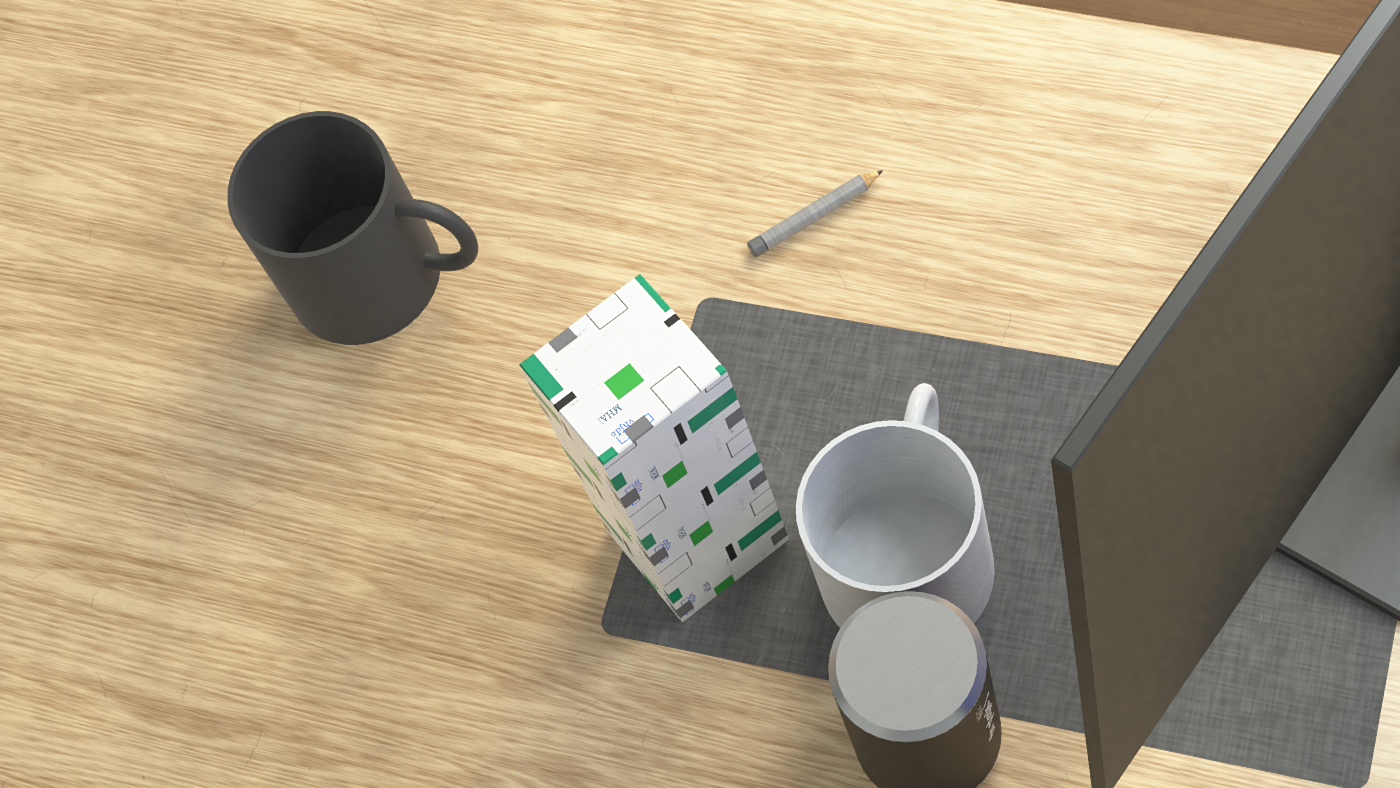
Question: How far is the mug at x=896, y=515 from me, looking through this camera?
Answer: ~134 centimeters.

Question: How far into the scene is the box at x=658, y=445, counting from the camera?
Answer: ~118 centimeters.

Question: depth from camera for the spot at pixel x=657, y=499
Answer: ~122 centimeters.

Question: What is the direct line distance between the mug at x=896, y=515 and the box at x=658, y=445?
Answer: ~20 centimeters.

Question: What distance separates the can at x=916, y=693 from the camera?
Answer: ~118 centimeters.

